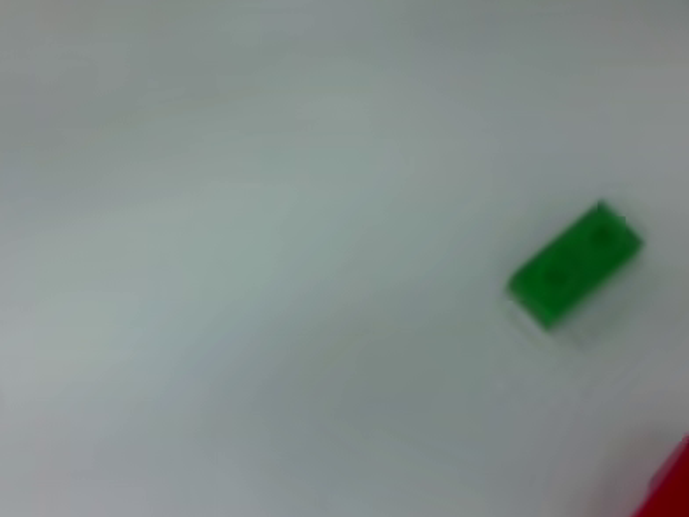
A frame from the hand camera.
> What's the depth to the surface at <515, 143>? (in millimeters) Reply in plain English.
Around 296 millimetres.
> What's the depth to the surface at <378, 164>? (in millimeters) Reply in plain English.
Around 294 millimetres.
> What's the depth to the surface at <369, 366>? (in millimeters) Reply in plain English.
Around 275 millimetres.
> What's the depth to the surface at <23, 252>? (in millimeters) Reply in plain English.
Around 284 millimetres.
> What's the depth to the surface at <185, 447>? (in millimeters) Reply in plain English.
Around 267 millimetres.
> What's the depth to the surface at <503, 234>? (in millimeters) Reply in plain English.
Around 287 millimetres.
> How far into the scene is the surface at <631, 83>, counting from the camera? (in millimeters) Reply in plain English.
Approximately 302 millimetres.
> What's the distance between the surface at <503, 234> and the surface at <515, 143>? (in millimeters) Reply in plain English.
It comes to 27 millimetres.
